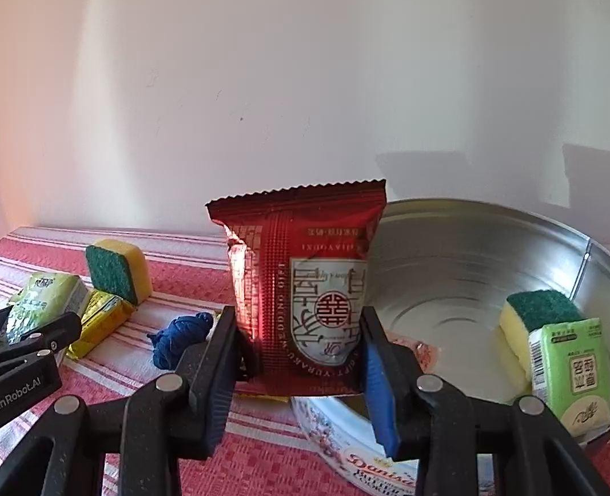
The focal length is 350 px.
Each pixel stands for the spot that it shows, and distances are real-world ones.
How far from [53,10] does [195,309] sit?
46.1 cm

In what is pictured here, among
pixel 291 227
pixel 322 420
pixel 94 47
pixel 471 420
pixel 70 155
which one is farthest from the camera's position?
pixel 70 155

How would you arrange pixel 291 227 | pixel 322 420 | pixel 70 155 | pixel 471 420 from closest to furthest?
1. pixel 471 420
2. pixel 291 227
3. pixel 322 420
4. pixel 70 155

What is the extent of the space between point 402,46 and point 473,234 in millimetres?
190

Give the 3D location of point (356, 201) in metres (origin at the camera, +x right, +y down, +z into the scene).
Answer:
(0.015, -0.013, 0.098)

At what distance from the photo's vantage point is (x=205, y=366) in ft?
0.278

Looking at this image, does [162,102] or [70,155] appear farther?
[70,155]

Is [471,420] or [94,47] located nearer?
[471,420]

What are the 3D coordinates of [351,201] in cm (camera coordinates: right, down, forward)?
(1.3, -1.3, 9.8)

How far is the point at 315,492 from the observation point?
0.492ft

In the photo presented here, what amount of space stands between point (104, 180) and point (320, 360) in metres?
0.448

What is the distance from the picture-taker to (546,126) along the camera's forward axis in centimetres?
28.8

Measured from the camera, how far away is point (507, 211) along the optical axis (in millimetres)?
280

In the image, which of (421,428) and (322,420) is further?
(322,420)

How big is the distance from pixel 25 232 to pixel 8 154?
148 millimetres

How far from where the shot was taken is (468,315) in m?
0.262

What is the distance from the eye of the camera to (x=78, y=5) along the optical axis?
0.305 meters

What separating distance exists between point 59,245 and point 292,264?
471mm

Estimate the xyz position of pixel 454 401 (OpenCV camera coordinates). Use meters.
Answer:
(0.036, 0.037, 0.072)

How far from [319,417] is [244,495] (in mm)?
64

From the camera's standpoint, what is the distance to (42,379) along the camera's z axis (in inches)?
4.42

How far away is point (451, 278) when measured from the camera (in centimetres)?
29.4

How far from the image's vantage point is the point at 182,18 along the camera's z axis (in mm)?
306
